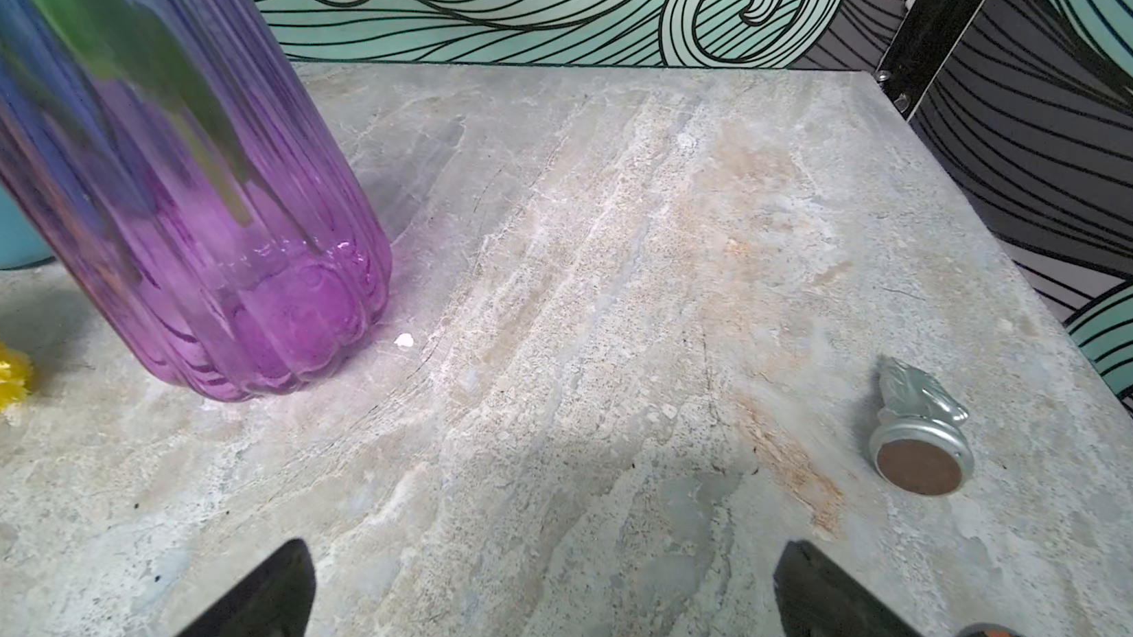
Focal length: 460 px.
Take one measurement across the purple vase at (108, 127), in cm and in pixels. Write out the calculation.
Actual size: about 8.1 cm
Edge pixels: (14, 195), (261, 18)
Size in the image = sqrt((261 - 14)^2 + (195 - 18)^2) = 304 px
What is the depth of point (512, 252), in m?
0.261
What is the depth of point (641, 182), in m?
0.300
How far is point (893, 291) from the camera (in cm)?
24.7
